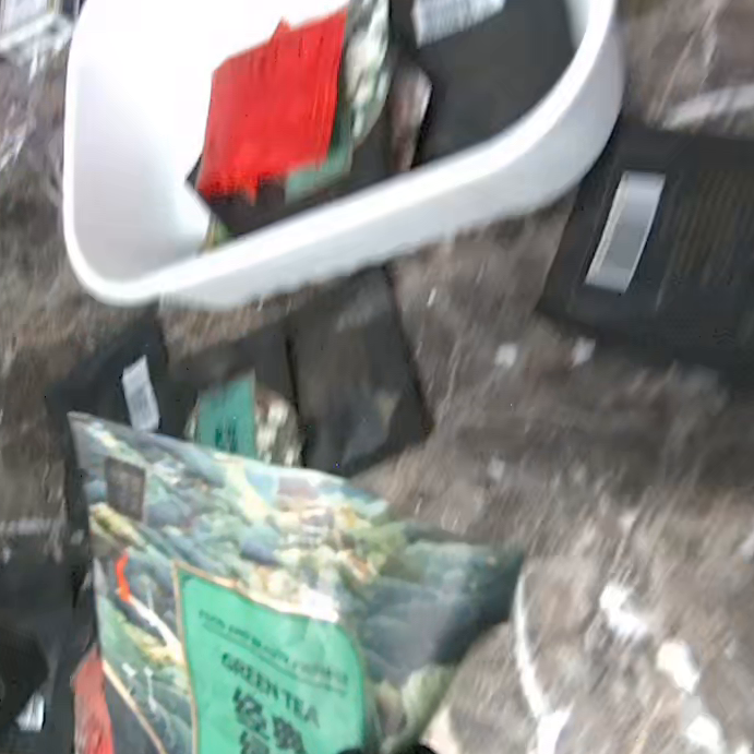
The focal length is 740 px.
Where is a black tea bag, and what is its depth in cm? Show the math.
Location: (359, 384)
Edges: (329, 295), (372, 464)
Size in pixels = sqrt((372 - 329)**2 + (464 - 295)**2) = 174 px
Physical size ~ 7.1 cm
Depth = focal length * physical size / size in pixels = 740 * 7.1 / 174 = 30.2 cm
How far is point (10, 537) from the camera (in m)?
0.412
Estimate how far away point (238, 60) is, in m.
0.315
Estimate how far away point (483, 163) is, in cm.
22.4
